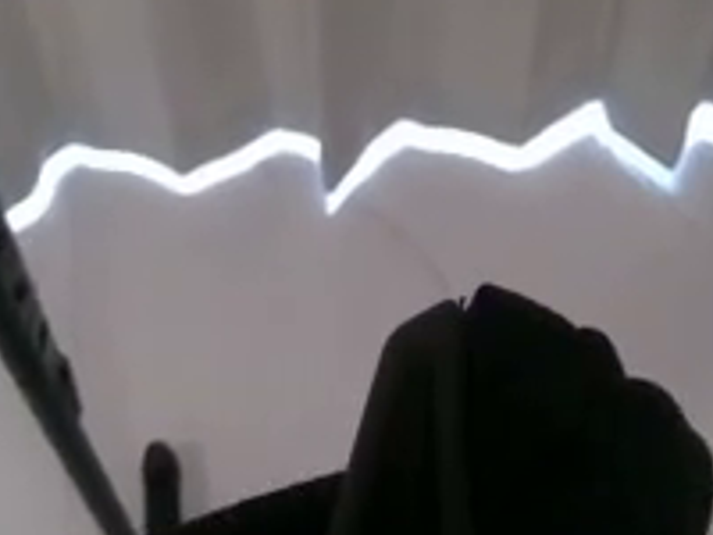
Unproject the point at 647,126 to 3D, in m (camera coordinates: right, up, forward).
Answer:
(0.371, 0.176, 1.490)

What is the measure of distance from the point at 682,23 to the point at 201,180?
60.7 centimetres

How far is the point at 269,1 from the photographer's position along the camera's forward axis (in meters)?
1.33

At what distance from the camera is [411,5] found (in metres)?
1.36

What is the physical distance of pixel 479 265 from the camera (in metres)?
1.40

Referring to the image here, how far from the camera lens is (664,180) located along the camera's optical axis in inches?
58.35

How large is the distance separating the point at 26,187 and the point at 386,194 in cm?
44.4

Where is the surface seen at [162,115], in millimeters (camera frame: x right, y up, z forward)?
(-235, 182, 1445)

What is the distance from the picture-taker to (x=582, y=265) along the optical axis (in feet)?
4.63

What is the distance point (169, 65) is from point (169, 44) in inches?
1.37

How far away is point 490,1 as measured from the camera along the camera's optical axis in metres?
1.35

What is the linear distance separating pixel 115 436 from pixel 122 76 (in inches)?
16.94

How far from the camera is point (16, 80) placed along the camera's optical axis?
1385mm

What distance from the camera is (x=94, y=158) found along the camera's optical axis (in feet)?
4.87

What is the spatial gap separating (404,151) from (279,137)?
15.9 cm

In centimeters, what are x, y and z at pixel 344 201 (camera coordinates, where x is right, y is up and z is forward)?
(-1.3, 7.9, 145.9)

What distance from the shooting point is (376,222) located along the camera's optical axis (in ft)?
4.73

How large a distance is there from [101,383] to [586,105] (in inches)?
27.42
